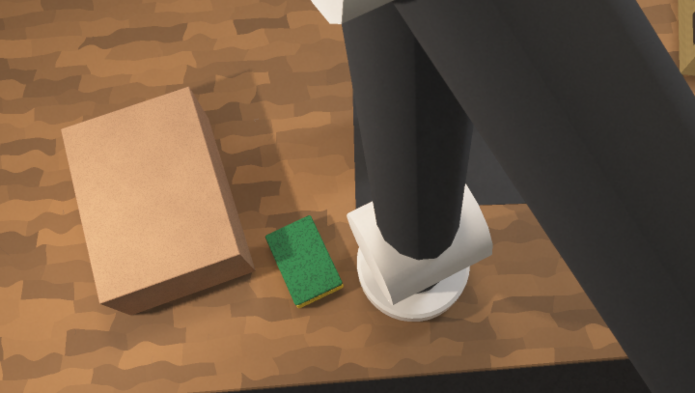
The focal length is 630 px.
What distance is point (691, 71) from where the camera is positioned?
79.9 cm

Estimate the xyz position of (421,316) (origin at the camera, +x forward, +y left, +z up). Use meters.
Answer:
(0.697, -0.082, -0.132)

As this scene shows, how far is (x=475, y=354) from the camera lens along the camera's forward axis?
2.336ft

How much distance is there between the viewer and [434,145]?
0.377 metres

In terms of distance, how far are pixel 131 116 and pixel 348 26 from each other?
1.629 feet

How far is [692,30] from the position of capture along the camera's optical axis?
78.4 cm

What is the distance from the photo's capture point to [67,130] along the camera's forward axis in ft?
2.407

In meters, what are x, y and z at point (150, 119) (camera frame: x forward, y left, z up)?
(0.733, 0.227, 0.089)

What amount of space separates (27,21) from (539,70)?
870 millimetres

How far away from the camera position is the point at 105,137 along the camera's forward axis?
0.728 metres

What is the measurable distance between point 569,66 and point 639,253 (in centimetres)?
7.2

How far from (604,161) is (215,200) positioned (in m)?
0.531

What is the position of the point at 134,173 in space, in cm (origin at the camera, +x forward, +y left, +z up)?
(71.2, 23.8, 2.6)

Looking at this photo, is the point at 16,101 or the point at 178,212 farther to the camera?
the point at 16,101

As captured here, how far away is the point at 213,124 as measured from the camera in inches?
32.41

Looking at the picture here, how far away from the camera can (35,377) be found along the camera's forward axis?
0.732 metres

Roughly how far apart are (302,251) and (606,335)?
0.358 metres

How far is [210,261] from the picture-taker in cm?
67.4

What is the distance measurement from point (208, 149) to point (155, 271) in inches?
5.81
